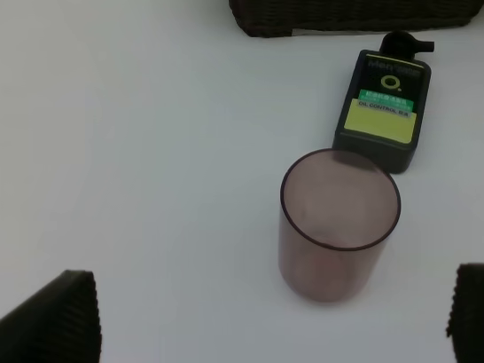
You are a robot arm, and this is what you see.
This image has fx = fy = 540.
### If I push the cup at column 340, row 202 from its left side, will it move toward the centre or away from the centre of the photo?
Away from the centre.

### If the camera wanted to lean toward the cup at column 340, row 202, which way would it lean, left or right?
Right.

